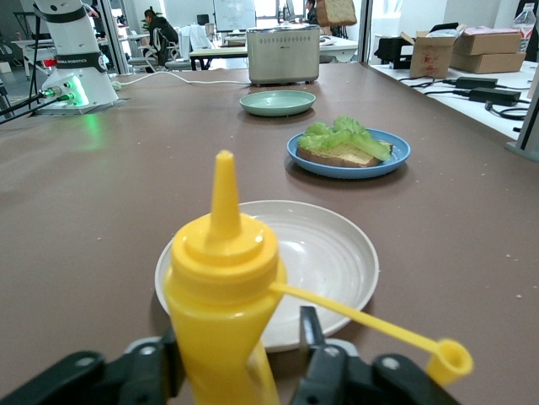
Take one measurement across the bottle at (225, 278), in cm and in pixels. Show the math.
Actual span ~ 3.9 cm
Opposite edges: (165, 278), (285, 278)
Apparent span = 285 - 165 = 120 px
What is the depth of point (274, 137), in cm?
66.7
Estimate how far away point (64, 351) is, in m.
0.25
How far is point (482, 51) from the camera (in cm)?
121.5
